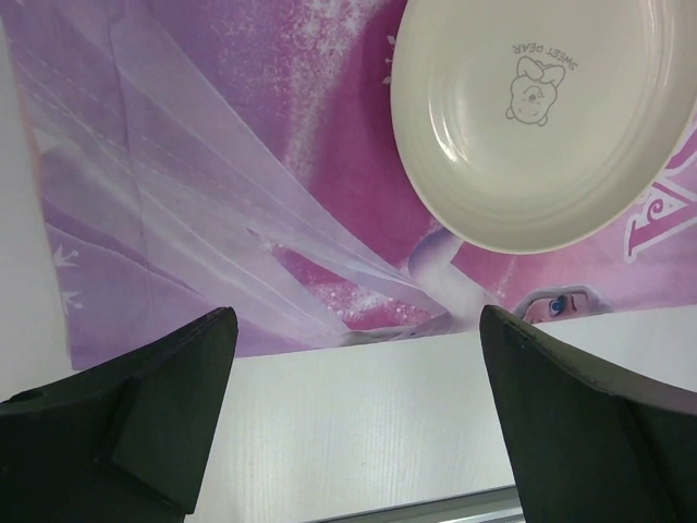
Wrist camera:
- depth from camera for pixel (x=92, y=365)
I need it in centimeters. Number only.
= 25.1
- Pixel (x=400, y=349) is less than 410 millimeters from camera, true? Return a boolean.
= true
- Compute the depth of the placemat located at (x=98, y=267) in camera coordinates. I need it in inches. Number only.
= 9.2
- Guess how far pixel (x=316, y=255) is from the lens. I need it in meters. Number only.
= 0.260
